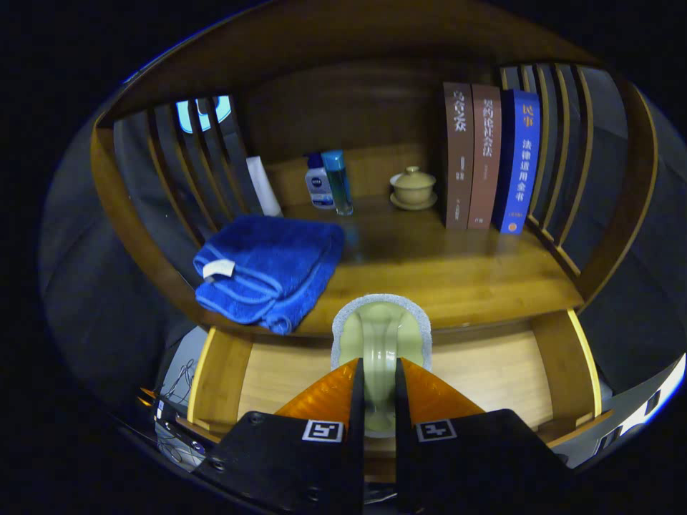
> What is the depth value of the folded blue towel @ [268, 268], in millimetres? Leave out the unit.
266
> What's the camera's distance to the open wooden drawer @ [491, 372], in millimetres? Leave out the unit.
248
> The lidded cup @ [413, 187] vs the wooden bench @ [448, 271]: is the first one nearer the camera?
no
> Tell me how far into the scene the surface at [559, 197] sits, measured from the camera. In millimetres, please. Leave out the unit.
213
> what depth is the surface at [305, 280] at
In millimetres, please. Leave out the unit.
284
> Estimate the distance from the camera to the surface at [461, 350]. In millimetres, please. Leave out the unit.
292
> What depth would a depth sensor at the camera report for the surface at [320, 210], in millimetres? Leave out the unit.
472
